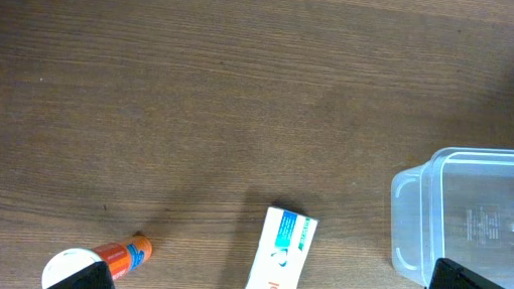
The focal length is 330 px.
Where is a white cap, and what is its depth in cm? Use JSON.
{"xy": [76, 258], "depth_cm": 19.1}
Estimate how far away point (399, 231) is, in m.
0.35
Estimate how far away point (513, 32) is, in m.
0.41
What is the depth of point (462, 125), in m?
0.39
